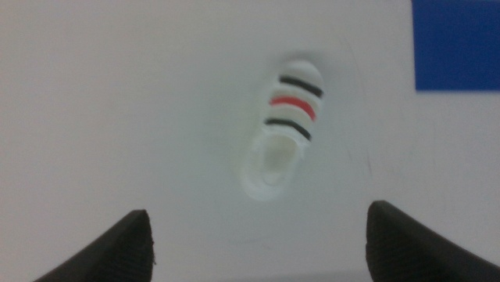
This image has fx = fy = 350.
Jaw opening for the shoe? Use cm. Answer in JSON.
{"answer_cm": 4.8}
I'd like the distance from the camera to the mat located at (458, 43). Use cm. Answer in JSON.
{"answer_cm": 34.0}
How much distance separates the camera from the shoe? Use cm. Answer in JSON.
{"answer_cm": 30.6}
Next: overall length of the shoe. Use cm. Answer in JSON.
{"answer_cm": 13.3}
